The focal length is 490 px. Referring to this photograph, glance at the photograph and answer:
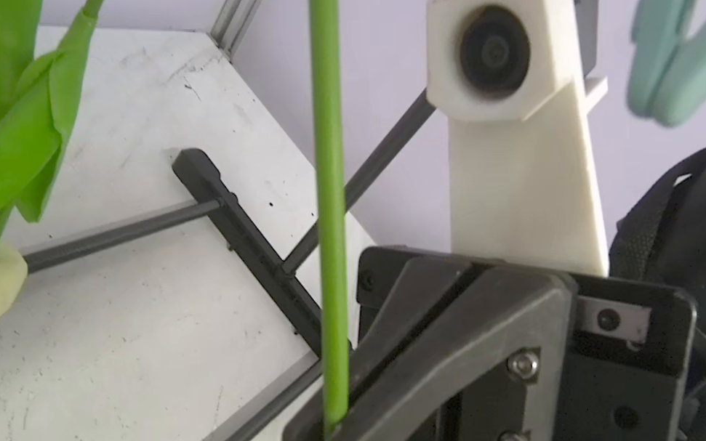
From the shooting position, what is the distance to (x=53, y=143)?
0.181 meters

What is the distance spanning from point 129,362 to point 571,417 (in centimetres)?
32.7

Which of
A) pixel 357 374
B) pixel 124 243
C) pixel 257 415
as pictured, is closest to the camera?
pixel 357 374

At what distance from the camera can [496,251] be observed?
0.164 metres

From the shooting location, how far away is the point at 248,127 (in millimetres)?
652

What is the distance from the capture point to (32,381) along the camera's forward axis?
314 millimetres

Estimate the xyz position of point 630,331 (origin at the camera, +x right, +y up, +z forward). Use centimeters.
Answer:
(7.7, -2.9, 13.2)

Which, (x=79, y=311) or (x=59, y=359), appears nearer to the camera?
(x=59, y=359)

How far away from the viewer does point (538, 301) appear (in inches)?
4.76

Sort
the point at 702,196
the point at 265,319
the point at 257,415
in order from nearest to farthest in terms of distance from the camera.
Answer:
the point at 702,196 < the point at 257,415 < the point at 265,319

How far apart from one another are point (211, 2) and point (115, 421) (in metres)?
0.578

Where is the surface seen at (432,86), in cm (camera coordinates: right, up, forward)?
(2.2, 3.5, 14.4)

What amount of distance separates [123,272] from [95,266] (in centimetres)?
2.2

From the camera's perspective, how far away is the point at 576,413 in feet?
0.449

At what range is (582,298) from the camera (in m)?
0.141

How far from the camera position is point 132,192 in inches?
18.41

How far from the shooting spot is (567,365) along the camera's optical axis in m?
0.140

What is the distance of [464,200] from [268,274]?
35.5 cm

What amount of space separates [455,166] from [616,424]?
0.086 m

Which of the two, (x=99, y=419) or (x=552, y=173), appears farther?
(x=99, y=419)

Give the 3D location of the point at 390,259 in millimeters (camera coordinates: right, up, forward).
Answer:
(13, -13, 167)

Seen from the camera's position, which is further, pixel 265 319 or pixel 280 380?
pixel 265 319

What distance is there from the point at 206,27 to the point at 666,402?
0.772 meters
